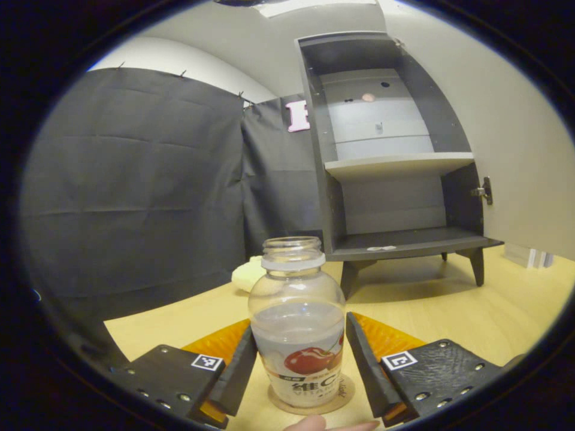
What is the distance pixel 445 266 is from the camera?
0.467 metres

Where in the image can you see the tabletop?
[454,311]

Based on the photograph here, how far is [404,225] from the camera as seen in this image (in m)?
0.582

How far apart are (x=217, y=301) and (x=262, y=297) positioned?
0.486 meters

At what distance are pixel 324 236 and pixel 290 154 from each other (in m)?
0.951

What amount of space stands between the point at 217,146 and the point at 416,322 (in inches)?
55.93

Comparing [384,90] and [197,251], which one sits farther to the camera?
[197,251]

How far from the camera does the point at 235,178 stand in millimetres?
1269

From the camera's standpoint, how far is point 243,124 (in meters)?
1.403

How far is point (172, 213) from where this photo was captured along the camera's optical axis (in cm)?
89.5

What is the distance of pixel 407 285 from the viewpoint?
43.4 cm

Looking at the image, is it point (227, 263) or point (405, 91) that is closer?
point (405, 91)

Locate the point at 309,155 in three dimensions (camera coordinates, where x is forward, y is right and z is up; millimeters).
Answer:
(1177, 142, 438)

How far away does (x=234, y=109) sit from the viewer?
54.81 inches

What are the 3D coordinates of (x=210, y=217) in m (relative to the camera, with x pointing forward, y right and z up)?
(1.081, -0.461, -0.013)

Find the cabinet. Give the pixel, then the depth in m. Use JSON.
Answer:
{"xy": [388, 161], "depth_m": 0.341}

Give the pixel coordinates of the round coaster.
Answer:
(341, 392)

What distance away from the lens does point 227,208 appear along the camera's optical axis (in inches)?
46.38

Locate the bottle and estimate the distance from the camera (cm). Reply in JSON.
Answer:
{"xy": [298, 335], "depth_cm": 8.6}

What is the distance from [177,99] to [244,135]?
0.649 m

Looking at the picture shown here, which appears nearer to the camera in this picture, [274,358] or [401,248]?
[274,358]

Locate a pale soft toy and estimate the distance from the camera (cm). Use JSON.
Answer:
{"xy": [247, 276], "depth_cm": 52.0}
